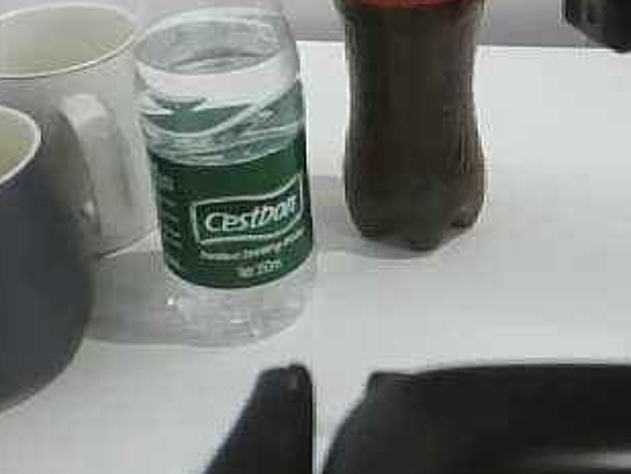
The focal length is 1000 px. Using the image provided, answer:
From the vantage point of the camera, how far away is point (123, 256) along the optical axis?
0.44 m

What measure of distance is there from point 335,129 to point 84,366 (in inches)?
8.09

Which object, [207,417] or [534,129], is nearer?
[207,417]

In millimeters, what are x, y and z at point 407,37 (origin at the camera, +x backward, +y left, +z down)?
(-381, -35, -77)

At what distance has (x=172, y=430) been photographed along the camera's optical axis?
352mm

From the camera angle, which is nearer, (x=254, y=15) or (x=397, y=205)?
(x=254, y=15)

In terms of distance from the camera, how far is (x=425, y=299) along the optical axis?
40.4 cm

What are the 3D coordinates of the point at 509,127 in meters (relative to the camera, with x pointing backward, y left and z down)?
(-0.521, -0.101, -0.057)

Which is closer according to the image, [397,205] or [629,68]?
[397,205]

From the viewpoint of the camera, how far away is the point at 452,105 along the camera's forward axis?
0.41 metres

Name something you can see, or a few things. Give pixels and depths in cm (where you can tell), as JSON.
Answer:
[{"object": "clear water bottle", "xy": [225, 164]}, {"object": "white mug", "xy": [58, 105], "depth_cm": 40.4}, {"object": "cola bottle", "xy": [411, 92], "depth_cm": 39.6}]

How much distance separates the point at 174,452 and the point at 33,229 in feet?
0.30

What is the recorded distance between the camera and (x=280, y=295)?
1.253 ft

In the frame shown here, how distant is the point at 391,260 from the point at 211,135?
11.9 centimetres

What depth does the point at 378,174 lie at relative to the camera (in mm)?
416

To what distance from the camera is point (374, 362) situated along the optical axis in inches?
14.72

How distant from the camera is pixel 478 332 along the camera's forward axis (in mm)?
386
